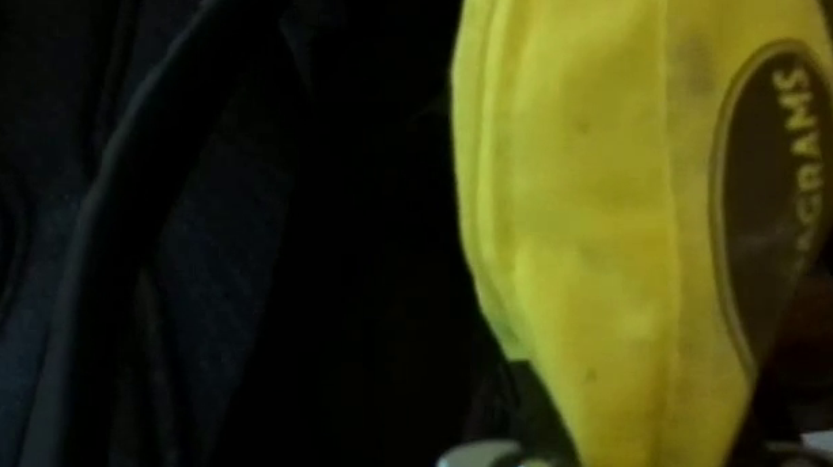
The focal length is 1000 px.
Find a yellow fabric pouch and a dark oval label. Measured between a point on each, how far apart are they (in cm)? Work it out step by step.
Yellow fabric pouch: at (648, 105), depth ≈ 12.9 cm
Dark oval label: at (775, 145), depth ≈ 12.9 cm
Difference in the image plane ≈ 1.7 cm
Depth difference = 12.9 − 12.9 = 0.0 cm
Distance = √(difference in the image plane² + depth difference²) = √(1.7² + 0.0²) = 1.7 cm
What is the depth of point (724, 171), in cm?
12.9
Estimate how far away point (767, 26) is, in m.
0.129
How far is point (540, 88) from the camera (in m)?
0.132
